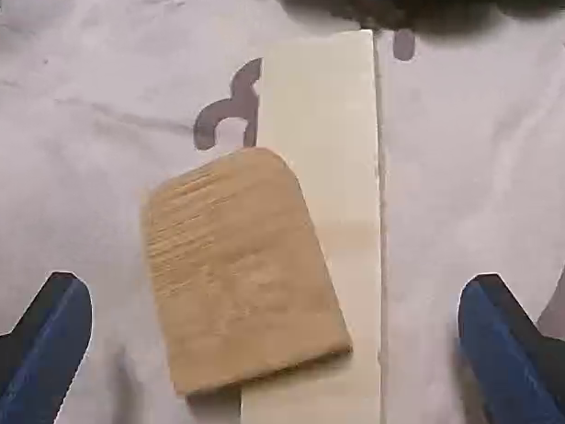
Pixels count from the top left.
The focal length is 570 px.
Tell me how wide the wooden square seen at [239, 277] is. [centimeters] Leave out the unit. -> 4.4
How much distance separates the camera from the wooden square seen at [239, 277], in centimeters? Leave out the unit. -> 13.6
